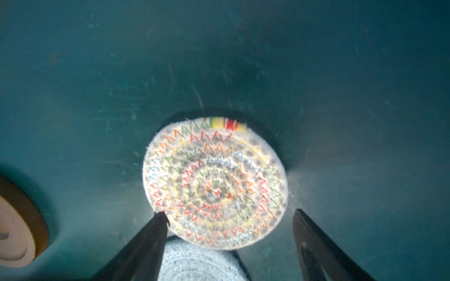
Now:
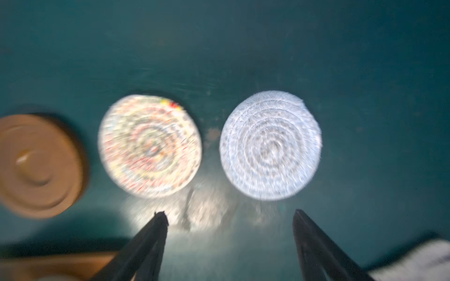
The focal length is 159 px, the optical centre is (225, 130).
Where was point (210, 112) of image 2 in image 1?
[143, 143]
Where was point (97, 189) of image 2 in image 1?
[58, 238]
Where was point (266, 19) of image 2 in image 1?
out of view
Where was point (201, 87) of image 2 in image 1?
[122, 113]
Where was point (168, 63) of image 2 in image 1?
[72, 87]
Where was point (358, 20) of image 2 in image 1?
out of view
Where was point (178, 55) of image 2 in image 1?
[80, 74]
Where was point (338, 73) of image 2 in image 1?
[331, 48]
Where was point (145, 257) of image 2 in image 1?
on the gripper
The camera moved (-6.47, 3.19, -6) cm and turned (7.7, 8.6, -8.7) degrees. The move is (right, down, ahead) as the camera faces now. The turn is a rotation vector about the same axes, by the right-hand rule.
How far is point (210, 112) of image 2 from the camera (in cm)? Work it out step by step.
Same point in image 1: (143, 143)
Lens distortion: small
Corrected for the turn = (143, 143) rotated by (-7.7, -8.6, 8.7) degrees = (105, 151)
Disparity in x = 105 - 210 = -105 px
Pixels from centre = 105 - 225 = -120 px
Depth = (focal length · move right - pixels from centre · move ahead) / disparity = (159 · (-6.47) - (-120) · (-6)) / (-105) = (-1028.73 - 720) / (-105) = -1748.73 / (-105) = 16.7 cm
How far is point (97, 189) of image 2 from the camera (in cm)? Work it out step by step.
Same point in image 1: (58, 238)
Lens distortion: small, but non-square pixels can throw off triangulation
Depth ≈ 18.3 cm
